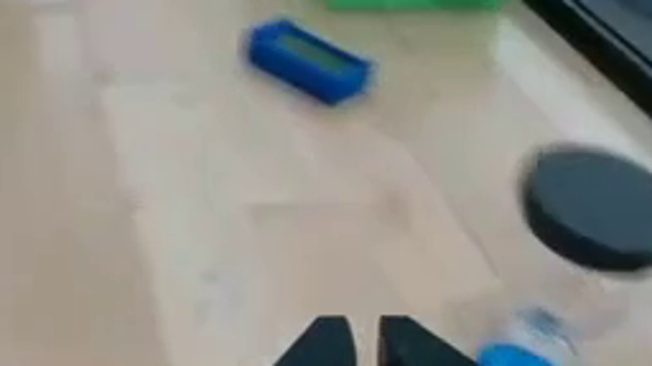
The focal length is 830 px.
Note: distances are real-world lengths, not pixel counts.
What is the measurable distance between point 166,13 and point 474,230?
22.3cm

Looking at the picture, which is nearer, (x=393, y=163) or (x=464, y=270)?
(x=464, y=270)

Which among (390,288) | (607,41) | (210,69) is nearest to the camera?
(390,288)

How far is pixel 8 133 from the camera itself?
14.23 inches

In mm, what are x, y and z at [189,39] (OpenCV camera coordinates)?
(-76, -80, 457)

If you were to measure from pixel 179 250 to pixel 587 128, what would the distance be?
0.25 meters

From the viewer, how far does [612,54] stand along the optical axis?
1.658ft

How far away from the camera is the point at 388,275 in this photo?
0.33 metres

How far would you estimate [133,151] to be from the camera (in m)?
0.37

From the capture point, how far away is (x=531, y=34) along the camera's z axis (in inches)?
21.36

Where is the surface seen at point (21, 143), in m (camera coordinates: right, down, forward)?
(-0.134, -0.017, 0.356)

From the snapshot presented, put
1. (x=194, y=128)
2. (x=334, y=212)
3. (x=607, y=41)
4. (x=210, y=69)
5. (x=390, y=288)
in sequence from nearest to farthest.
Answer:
(x=390, y=288)
(x=334, y=212)
(x=194, y=128)
(x=210, y=69)
(x=607, y=41)

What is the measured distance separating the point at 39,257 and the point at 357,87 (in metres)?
0.20

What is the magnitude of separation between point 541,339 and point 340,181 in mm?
144

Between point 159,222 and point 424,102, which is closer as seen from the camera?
point 159,222

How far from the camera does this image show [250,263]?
0.33 metres

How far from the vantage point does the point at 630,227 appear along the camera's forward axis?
0.22 meters

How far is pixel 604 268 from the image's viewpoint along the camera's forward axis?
216 millimetres

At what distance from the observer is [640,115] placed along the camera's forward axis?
0.48m

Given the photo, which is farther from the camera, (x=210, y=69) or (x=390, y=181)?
(x=210, y=69)

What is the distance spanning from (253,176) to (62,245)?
93 millimetres

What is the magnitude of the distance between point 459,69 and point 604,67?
0.316 ft

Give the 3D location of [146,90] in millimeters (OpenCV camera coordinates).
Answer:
(-89, -46, 408)
